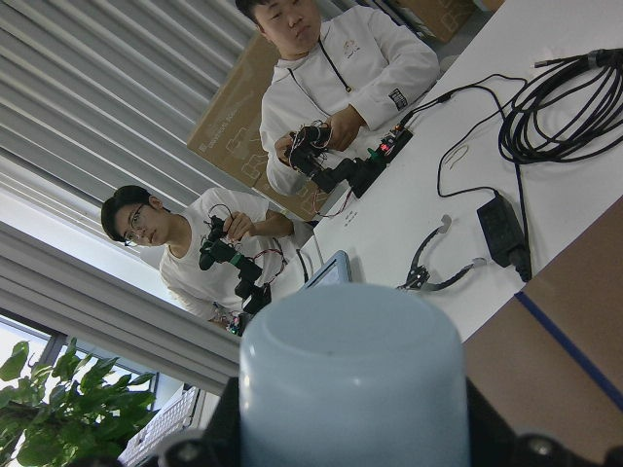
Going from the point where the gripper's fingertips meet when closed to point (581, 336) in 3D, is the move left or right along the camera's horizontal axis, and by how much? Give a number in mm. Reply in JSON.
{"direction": "right", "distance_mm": 246}

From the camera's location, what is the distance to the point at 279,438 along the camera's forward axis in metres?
0.098

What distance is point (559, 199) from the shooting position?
2.070 feet

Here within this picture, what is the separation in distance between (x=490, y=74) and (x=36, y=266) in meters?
0.874

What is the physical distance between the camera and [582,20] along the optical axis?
30.38 inches

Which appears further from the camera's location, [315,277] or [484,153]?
[315,277]

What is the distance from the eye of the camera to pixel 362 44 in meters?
1.318

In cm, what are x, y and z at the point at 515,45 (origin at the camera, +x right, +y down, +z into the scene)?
(40.2, -37.5, 89.9)

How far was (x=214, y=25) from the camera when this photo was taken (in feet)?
9.621

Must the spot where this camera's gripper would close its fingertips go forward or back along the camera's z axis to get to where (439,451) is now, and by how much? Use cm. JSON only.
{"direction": "back", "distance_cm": 5.8}

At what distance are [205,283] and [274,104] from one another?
65.8 centimetres

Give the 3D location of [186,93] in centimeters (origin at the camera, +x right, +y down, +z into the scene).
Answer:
(-87.8, -96.6, 312.9)

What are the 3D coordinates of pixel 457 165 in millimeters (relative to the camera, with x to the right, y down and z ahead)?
(272, -129, 860)

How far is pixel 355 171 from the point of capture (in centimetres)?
110.3

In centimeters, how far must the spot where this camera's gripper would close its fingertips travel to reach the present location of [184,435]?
6.5

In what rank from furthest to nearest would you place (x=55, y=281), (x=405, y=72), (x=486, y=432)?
(x=405, y=72)
(x=55, y=281)
(x=486, y=432)

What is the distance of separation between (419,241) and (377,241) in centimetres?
12.8

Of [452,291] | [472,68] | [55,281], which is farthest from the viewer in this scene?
[472,68]

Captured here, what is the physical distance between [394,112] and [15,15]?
2.776 m

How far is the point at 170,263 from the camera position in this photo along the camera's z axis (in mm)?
1603

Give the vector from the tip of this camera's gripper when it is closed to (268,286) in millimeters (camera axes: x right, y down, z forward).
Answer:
(-138, 89, 1095)

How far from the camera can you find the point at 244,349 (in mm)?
109

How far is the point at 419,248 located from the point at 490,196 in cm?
14.7

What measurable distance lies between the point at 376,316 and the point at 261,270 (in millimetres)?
1119

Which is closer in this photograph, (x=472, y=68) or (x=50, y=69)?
(x=472, y=68)

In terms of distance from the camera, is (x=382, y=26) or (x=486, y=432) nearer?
(x=486, y=432)

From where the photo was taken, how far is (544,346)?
18.01 inches
